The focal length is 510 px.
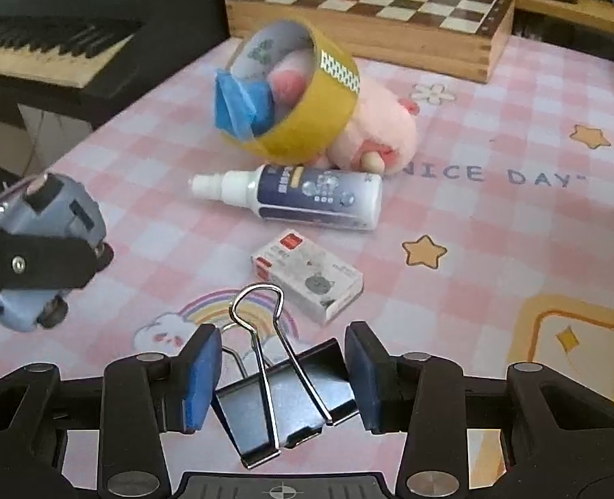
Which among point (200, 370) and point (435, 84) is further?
point (435, 84)

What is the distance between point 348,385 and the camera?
130 millimetres

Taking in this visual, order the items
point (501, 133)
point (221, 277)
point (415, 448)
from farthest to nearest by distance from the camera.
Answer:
point (501, 133), point (221, 277), point (415, 448)

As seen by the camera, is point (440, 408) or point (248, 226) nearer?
point (440, 408)

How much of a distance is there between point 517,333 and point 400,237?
91 millimetres

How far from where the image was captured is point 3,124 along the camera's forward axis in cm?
163.2

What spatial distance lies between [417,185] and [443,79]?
15.7 centimetres

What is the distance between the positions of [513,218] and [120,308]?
0.24 meters

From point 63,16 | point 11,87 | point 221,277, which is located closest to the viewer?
point 221,277

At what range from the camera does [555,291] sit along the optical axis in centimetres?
26.1

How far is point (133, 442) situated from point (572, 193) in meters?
0.33

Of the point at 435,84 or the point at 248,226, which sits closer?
the point at 248,226

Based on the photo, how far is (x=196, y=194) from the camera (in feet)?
1.04

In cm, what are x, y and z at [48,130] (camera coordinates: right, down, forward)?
(-68.9, -31.0, 121.3)

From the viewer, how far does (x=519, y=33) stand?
0.52 metres

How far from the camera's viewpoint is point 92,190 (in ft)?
1.14

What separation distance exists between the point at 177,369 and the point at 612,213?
31.2 cm

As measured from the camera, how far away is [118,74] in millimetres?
452

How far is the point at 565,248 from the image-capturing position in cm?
28.2

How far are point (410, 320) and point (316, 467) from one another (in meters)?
0.09

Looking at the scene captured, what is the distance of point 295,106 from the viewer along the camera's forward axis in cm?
29.0

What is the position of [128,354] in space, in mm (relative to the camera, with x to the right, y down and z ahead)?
(-92, 55, 250)

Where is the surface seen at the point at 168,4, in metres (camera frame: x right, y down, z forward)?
(-0.159, -0.280, 0.522)
